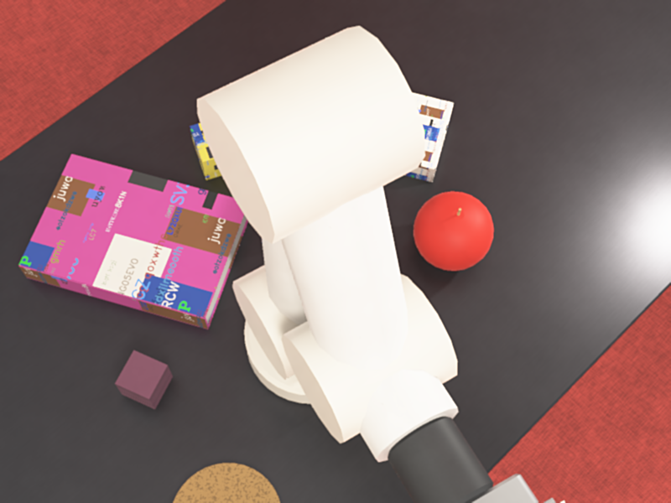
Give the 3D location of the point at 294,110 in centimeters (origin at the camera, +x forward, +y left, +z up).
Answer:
(50.2, 2.2, 7.6)

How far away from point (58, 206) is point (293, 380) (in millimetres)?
289

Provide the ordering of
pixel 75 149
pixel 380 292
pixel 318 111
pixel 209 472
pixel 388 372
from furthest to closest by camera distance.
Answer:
1. pixel 75 149
2. pixel 209 472
3. pixel 388 372
4. pixel 380 292
5. pixel 318 111

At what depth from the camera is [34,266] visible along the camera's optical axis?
2.880ft

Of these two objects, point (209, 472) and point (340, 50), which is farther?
point (209, 472)

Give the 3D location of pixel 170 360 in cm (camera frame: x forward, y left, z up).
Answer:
(87.2, 15.3, -10.2)

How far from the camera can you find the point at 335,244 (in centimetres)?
56.8

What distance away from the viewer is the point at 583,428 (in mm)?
1808

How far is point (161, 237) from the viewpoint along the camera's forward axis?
89.3cm

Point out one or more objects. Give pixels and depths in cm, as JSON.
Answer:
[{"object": "block", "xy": [144, 379], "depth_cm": 82.8}]

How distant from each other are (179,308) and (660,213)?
1.605 feet

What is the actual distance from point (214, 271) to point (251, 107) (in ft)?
1.30

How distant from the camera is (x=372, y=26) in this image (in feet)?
3.41

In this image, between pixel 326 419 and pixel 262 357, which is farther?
pixel 262 357

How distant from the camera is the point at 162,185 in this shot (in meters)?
0.92

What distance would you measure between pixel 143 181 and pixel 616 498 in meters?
1.22

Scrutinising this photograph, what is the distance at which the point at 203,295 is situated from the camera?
0.87m

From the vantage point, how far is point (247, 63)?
1.01 meters
